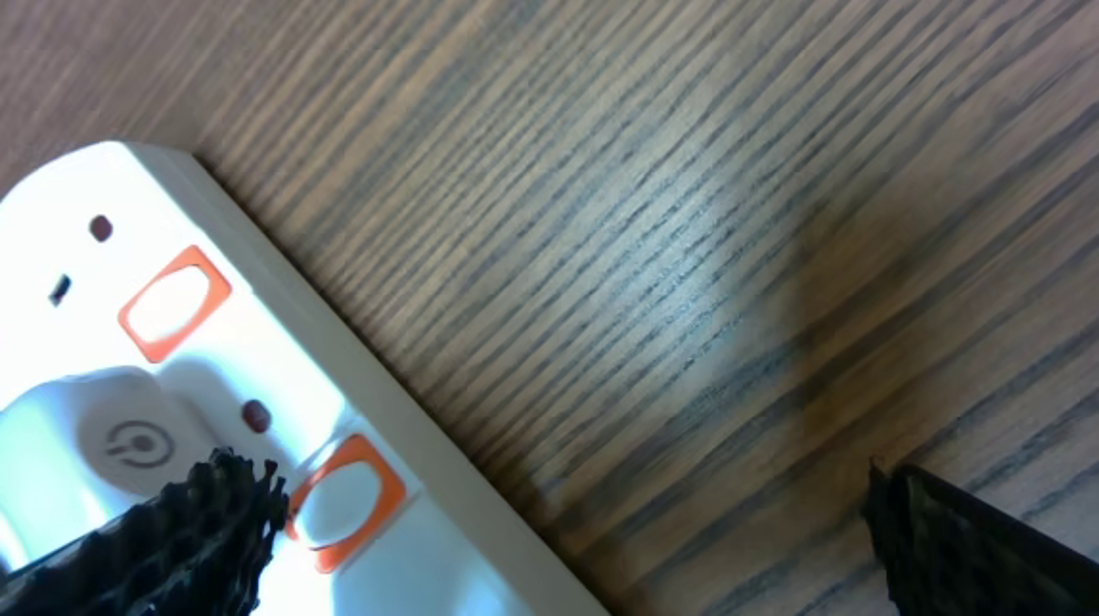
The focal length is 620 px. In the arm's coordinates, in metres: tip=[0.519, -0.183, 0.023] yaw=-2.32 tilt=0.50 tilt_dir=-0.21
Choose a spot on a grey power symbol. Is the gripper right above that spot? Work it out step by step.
Grey power symbol: at (140, 442)
Where the gripper would land: (623, 445)
Gap right in the image: about -0.068 m
Gap up in the image: about 0.007 m
Image right, in the arm's axes = (cos(yaw), sin(yaw)) = (cos(-2.32), sin(-2.32)) = (-0.681, -0.732)
Image up, in the arm's axes = (-sin(yaw), cos(yaw)) = (0.732, -0.681)
Move = gap right * image right + gap up * image up = -0.068 * (-0.681, -0.732) + 0.007 * (0.732, -0.681) = (0.051, 0.045) m
New position = tip + move = (0.519, -0.183) + (0.051, 0.045) = (0.570, -0.138) m
Distance to move = sqrt(0.051^2 + 0.045^2) = 0.068 m
Lined up (within 0.02 m)? 0.068 >= 0.02, so no
